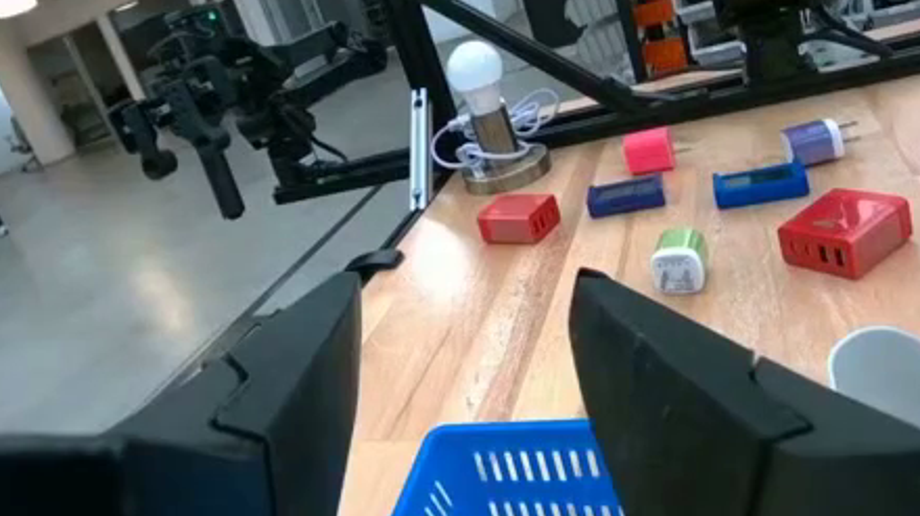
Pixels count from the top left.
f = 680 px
The gripper is lined up with the blue tray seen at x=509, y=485 once it moves 1.4 inches right and 6.5 inches down.
The red block seen at x=852, y=228 is positioned to the gripper's right.
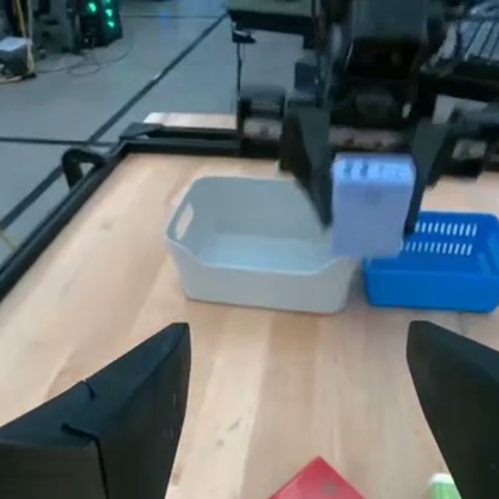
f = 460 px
The gripper is lined up with the light-blue cube once it moves 2.2 inches right and 0.4 inches up.
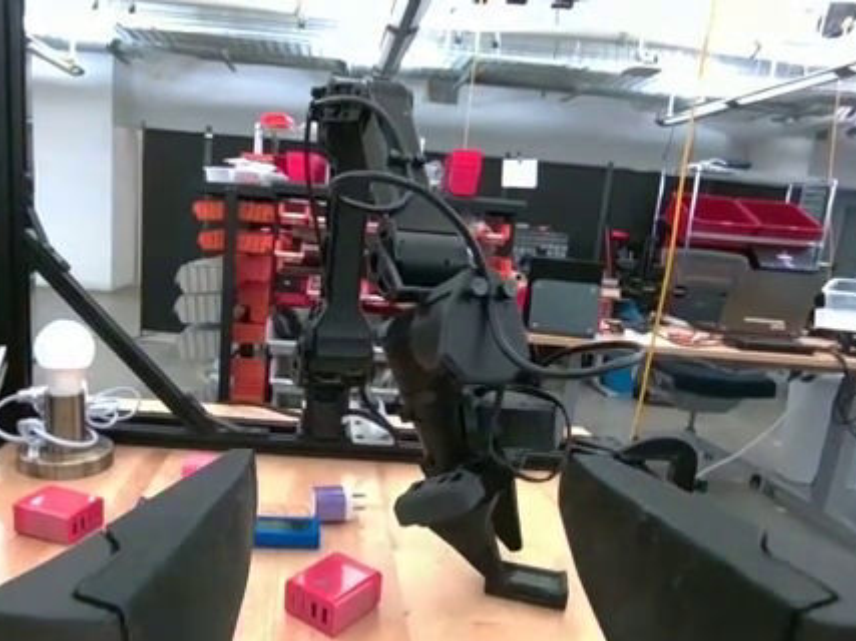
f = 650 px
The gripper is lined up with the red charger block seen at x=333, y=589 once it moves 0.7 inches left and 9.5 inches down.
